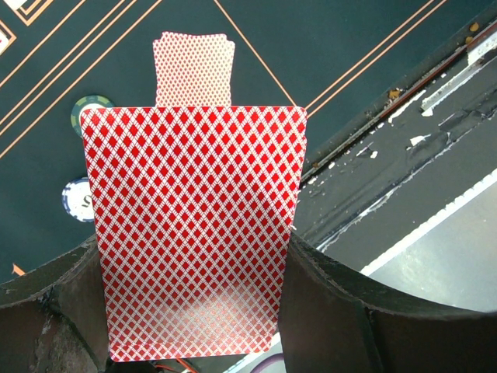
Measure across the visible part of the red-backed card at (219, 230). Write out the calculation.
Actual size ≈ 6.2 cm
Endpoints: (97, 235), (290, 228)
Apparent size = √((290 - 97)² + (235 - 228)²) = 193 px
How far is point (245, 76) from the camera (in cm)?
29.4
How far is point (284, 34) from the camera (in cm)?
28.7
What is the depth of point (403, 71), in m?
0.304
